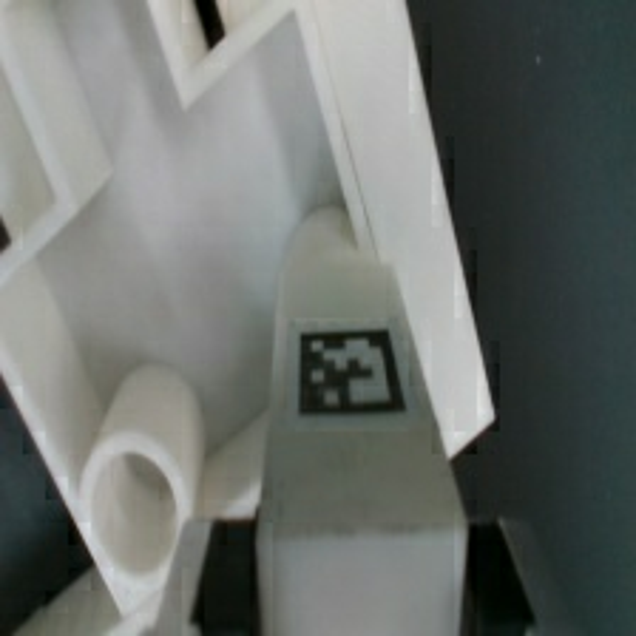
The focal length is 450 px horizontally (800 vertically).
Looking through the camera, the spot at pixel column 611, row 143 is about 15.2 cm away.
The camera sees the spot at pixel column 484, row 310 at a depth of 16.2 cm.
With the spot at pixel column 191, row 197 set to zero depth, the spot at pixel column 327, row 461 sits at -7.4 cm.
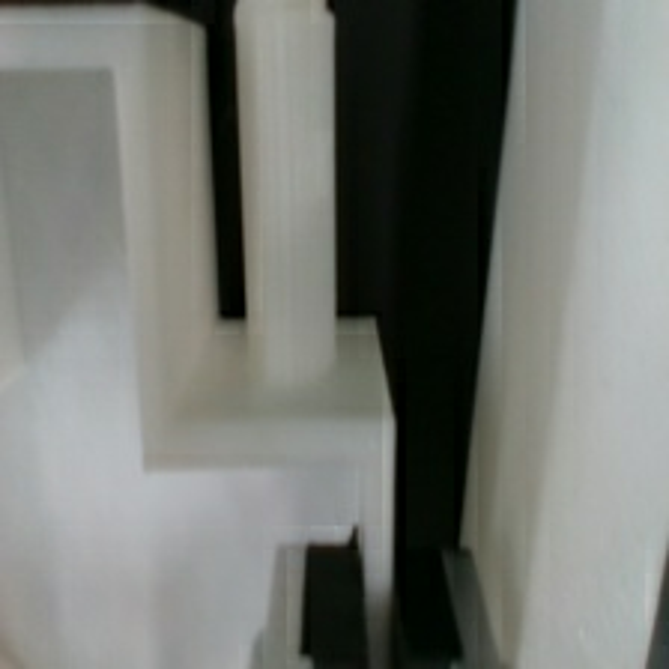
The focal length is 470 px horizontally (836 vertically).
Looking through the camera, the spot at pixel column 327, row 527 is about 11.1 cm away.
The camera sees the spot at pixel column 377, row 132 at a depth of 8.9 cm.
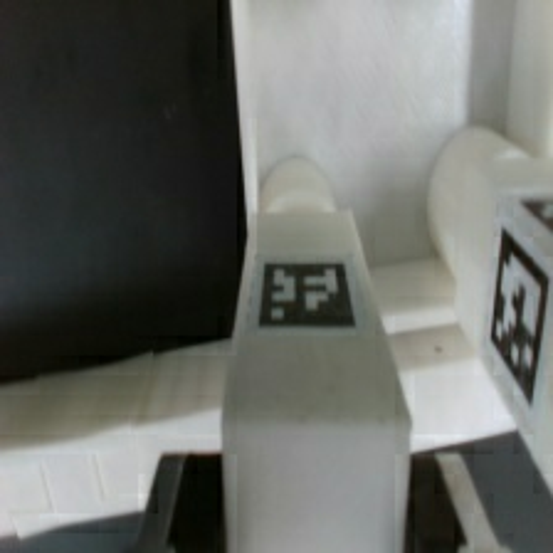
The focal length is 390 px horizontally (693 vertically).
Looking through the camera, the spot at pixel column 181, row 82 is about 14.5 cm away.
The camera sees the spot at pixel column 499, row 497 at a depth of 19.1 cm.
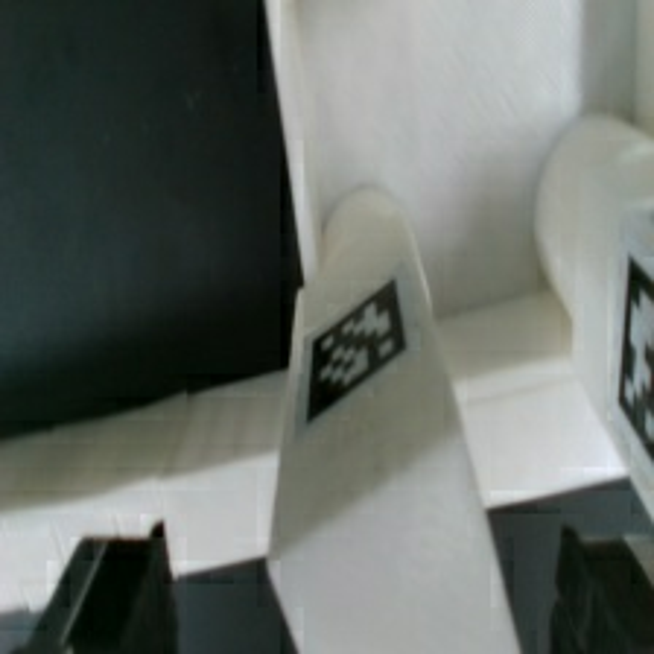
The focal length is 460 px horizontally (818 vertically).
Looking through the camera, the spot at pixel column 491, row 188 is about 14.1 cm away.
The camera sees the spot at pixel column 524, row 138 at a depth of 13.8 cm.
